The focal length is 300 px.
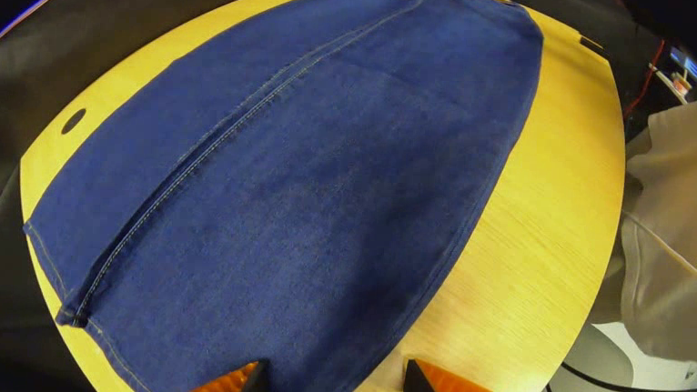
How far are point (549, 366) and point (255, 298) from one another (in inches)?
7.35

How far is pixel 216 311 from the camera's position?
0.142m

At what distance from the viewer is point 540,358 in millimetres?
117

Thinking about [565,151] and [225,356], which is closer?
[225,356]

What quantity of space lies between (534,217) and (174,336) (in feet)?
0.805

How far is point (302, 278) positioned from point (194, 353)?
0.286 feet

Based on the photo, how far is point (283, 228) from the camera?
0.164 metres

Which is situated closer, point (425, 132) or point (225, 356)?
point (225, 356)

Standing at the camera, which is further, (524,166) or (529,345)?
(524,166)

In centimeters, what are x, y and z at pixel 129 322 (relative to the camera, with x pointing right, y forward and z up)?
(-15.2, 13.7, -9.0)

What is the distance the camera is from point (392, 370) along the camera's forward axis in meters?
0.125

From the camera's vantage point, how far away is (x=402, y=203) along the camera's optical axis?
0.167 m

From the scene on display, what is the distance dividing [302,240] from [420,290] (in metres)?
0.073

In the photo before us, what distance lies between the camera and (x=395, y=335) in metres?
0.131

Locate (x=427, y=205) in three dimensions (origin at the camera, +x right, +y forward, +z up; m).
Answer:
(0.046, 0.165, -0.005)

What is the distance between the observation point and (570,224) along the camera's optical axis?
0.156 metres

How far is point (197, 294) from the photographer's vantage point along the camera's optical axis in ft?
0.482

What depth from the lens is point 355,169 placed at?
18.1 centimetres

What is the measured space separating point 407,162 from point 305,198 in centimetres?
6.9

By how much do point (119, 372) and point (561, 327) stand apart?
12.17 inches

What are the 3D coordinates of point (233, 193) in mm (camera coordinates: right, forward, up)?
(-75, 178, 4)
